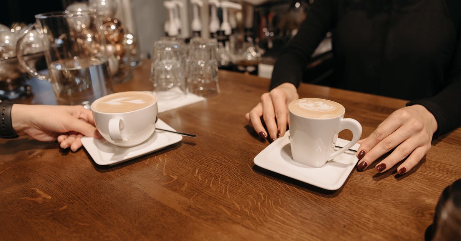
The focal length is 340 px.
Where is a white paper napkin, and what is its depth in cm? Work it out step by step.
Pixel: (178, 102)
Opposite edges: (158, 105), (204, 97)
Size in pixels = √((204 − 158)² + (105 − 97)²) = 47 px
Actual size ≈ 10.4 cm
Depth = focal length × actual size ÷ size in pixels = 340 × 10.4 ÷ 47 = 75.2 cm
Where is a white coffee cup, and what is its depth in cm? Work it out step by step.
Pixel: (318, 130)
Opposite edges: (295, 160), (339, 103)
Size in pixels = √((339 − 295)² + (160 − 103)²) = 72 px
Actual size ≈ 9.7 cm
Depth = focal length × actual size ÷ size in pixels = 340 × 9.7 ÷ 72 = 45.8 cm
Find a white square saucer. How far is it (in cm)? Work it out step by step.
Pixel: (304, 172)
Opposite edges: (254, 157), (351, 170)
Size in pixels = √((351 − 254)² + (170 − 157)²) = 98 px
Actual size ≈ 13.6 cm
Depth = focal length × actual size ÷ size in pixels = 340 × 13.6 ÷ 98 = 47.2 cm
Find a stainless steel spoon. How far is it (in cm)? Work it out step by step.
Pixel: (177, 132)
Opposite edges: (155, 128), (196, 136)
Size in pixels = √((196 − 155)² + (136 − 128)²) = 42 px
Actual size ≈ 6.9 cm
Depth = focal length × actual size ÷ size in pixels = 340 × 6.9 ÷ 42 = 55.9 cm
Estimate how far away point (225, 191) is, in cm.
45.8
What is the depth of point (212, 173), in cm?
49.7
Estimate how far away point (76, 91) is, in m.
0.738
